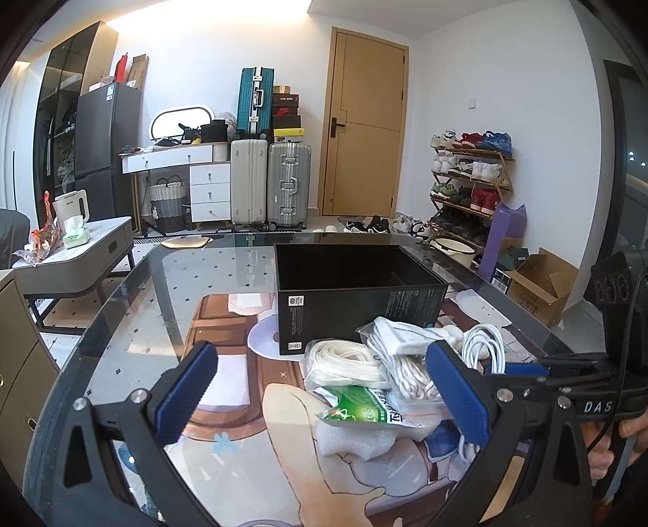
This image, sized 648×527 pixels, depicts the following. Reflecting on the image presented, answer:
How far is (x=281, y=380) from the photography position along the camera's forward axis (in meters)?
0.204

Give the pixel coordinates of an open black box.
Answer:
(357,284)

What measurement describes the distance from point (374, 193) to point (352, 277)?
8.331 ft

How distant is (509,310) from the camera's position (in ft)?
1.107

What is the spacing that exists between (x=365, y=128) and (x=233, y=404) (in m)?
2.716

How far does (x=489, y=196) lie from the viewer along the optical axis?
4.236 ft

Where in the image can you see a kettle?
(73, 211)

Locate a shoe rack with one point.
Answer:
[470, 183]

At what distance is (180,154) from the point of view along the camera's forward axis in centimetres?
159.2

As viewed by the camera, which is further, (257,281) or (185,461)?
(257,281)

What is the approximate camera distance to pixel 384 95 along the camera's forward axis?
215.3 centimetres

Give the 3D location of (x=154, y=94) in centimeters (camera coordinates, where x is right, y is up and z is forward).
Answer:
(-164.8, 172.2, 156.2)

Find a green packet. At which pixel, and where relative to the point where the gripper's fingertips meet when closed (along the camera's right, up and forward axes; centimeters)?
(361,410), offset (2.5, -5.3, 0.6)

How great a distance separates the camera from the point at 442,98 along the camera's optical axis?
1711 mm

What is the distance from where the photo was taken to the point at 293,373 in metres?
0.214

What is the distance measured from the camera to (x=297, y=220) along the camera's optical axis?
208.5 centimetres

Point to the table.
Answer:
(134, 324)

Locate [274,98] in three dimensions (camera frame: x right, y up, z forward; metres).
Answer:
(-0.406, 1.464, 1.734)

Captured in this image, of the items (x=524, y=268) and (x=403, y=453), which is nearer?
(x=403, y=453)

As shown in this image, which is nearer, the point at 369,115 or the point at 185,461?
the point at 185,461

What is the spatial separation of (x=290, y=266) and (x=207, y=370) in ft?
0.757

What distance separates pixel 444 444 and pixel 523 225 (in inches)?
65.40
